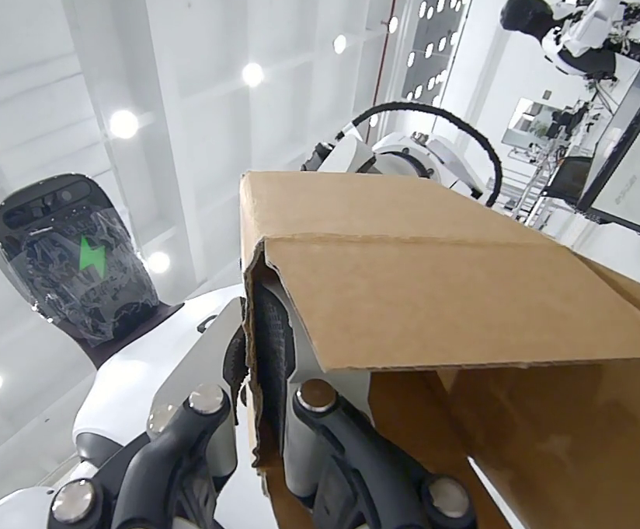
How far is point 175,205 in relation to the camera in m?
4.297

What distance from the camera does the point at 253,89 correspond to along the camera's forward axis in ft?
16.026

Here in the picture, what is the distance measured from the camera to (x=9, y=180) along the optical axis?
272.7 centimetres

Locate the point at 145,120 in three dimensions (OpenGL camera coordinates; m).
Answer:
(-1.818, 1.457, -3.836)

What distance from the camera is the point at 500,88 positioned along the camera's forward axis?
23.655 feet

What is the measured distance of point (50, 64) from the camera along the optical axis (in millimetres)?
2803

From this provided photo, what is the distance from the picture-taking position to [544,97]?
6.950 metres

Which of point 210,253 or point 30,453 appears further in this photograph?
point 210,253

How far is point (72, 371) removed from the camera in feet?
12.465

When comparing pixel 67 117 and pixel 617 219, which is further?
pixel 67 117

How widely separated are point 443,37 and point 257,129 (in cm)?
424.3

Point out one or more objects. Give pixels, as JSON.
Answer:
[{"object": "carton", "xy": [424, 282]}]

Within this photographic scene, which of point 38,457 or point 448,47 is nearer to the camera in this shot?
point 38,457

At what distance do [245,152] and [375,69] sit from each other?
342.9cm

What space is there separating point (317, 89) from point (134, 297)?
20.034 feet

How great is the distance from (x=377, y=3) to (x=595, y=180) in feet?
22.468

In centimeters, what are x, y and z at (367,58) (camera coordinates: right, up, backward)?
(75.2, 345.0, -678.5)

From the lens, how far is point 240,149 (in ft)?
16.396
